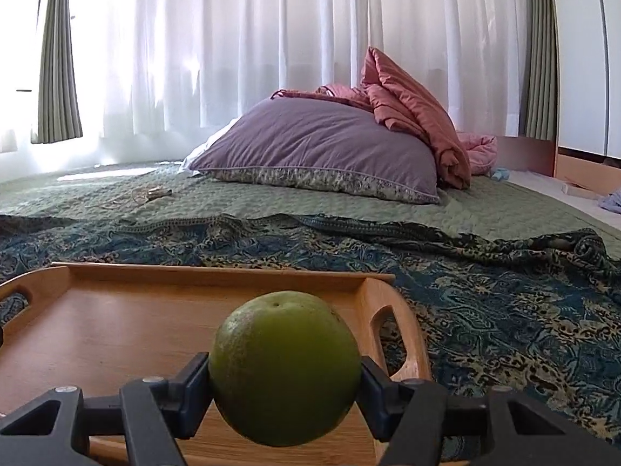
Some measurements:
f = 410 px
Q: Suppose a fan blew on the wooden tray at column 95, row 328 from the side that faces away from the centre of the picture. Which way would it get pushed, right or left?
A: right
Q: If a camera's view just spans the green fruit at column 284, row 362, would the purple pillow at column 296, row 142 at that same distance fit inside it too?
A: no
